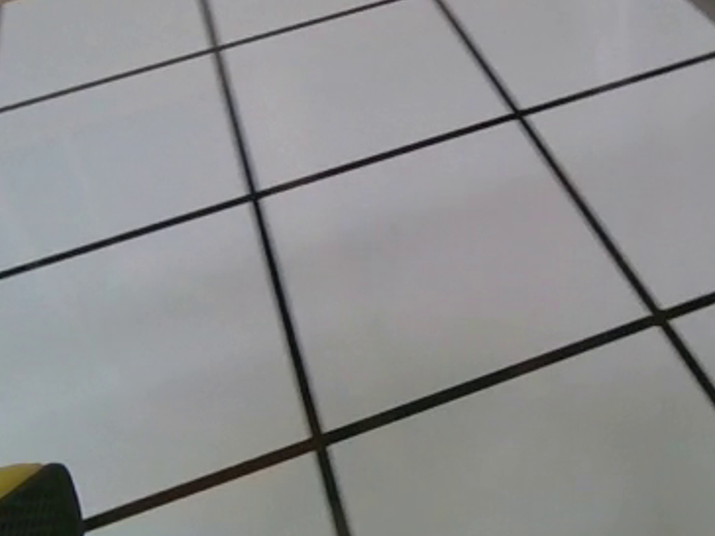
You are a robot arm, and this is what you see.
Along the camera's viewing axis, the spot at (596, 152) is 263mm out.
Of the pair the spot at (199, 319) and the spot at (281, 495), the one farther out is the spot at (199, 319).
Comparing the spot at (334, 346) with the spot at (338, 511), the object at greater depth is the spot at (334, 346).
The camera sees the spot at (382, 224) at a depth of 258mm.
